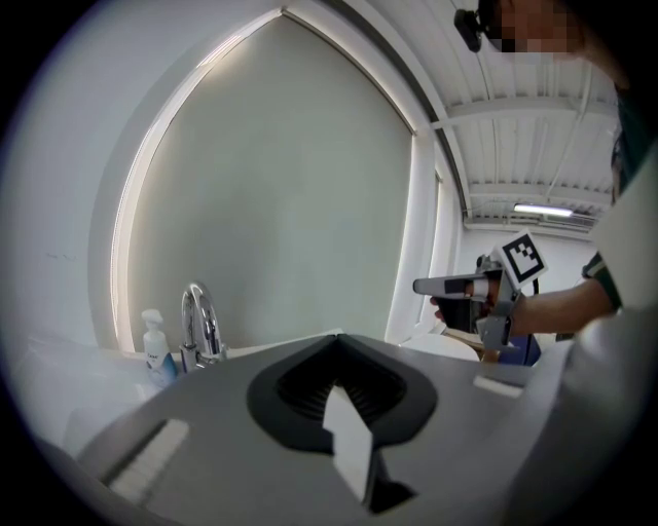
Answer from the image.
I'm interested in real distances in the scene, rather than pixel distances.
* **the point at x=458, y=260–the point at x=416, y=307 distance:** 227 centimetres
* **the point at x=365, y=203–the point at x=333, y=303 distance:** 57 centimetres
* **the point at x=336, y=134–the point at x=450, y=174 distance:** 201 centimetres
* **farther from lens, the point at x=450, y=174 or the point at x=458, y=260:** the point at x=458, y=260
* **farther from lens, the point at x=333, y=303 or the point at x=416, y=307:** the point at x=416, y=307
